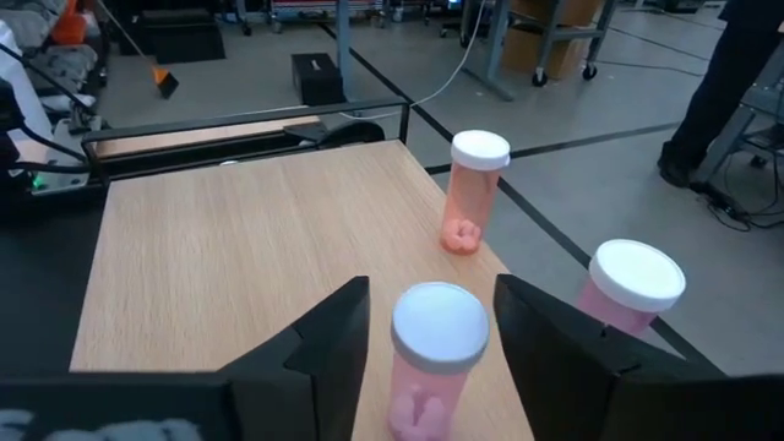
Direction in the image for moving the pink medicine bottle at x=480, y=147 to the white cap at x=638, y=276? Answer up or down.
down
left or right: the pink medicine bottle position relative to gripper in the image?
right
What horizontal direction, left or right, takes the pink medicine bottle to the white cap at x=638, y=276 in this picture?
right
